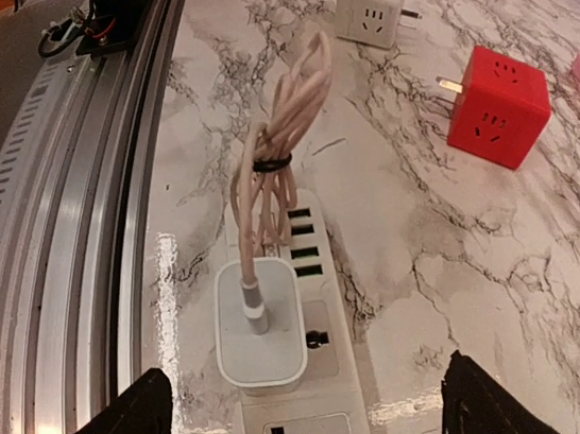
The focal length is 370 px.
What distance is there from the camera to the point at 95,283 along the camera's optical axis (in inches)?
7.62

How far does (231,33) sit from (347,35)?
11.7cm

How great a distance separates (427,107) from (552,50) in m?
0.261

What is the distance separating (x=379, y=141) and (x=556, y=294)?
15.9 centimetres

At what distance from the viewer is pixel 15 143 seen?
0.851ft

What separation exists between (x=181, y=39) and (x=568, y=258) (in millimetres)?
388

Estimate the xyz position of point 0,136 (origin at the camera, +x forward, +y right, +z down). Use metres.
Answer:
(0.266, -0.274, -0.073)

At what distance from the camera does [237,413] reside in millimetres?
158

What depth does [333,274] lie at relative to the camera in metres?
0.165

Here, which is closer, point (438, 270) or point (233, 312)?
point (233, 312)

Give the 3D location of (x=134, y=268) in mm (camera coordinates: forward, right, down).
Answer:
(199, -90, 30)

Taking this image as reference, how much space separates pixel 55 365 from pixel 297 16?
0.378 m

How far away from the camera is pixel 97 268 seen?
0.199 metres

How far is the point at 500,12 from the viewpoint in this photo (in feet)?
1.281

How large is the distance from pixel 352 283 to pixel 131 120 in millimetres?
210

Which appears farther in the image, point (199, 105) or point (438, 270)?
point (199, 105)

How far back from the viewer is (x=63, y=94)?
29.1 cm

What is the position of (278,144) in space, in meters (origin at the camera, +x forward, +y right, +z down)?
(0.117, -0.004, -0.023)

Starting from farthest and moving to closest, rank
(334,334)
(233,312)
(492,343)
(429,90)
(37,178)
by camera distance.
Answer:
(429,90)
(37,178)
(492,343)
(334,334)
(233,312)

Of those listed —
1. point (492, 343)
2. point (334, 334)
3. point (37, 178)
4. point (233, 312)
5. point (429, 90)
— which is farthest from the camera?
point (429, 90)

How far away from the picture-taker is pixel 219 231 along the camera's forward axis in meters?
0.211

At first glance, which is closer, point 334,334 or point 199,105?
point 334,334

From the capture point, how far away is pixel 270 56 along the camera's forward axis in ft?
1.011
